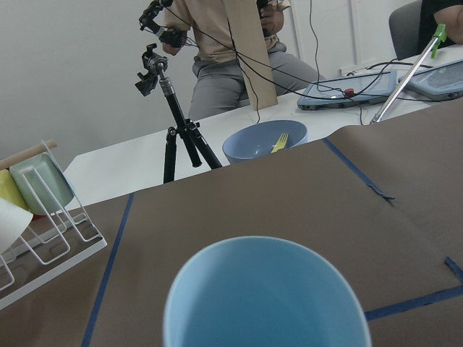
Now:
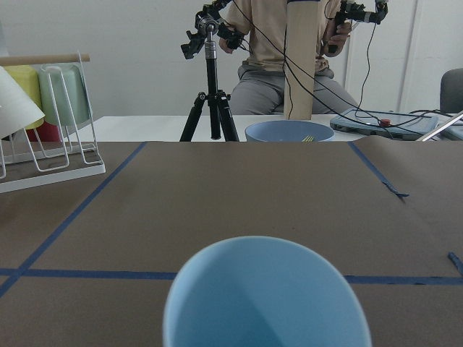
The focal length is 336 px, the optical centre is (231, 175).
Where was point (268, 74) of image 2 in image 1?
[222, 66]
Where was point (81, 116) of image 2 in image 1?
[65, 197]
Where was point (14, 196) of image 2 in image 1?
[30, 301]
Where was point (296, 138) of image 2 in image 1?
[272, 139]
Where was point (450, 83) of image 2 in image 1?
[397, 24]
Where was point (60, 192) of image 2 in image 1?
[73, 284]
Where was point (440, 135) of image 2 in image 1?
[403, 90]
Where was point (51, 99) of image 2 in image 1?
[32, 195]
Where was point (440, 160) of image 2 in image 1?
[412, 140]
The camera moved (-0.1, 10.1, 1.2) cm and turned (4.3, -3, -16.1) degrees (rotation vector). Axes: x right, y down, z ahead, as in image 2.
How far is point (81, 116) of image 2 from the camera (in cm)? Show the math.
In image 1: (65, 197)
Lens distortion: small
Without the rotation = (65, 197) rotated by (-4.3, 3, 16.1) degrees = (83, 178)
Shift in y = 178 - 116 = 62 px
Pixels from centre = 178 - 175 = 3 px
Depth = (focal length * move down - pixels from centre * move ahead) / shift = (336 * 10.1 - 3 * 1.2) / 62 = (3393.6 - 3.6) / 62 = 3390 / 62 = 54.7 cm
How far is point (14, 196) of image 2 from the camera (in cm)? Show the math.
In image 1: (30, 301)
Lens distortion: small
Without the rotation = (30, 301) rotated by (-4.3, 3, 16.1) degrees = (19, 267)
Shift in y = 267 - 196 = 71 px
Pixels from centre = 267 - 175 = 92 px
Depth = (focal length * move down - pixels from centre * move ahead) / shift = (336 * 10.1 - 92 * 1.2) / 71 = (3393.6 - 110.4) / 71 = 3283.2 / 71 = 46.2 cm
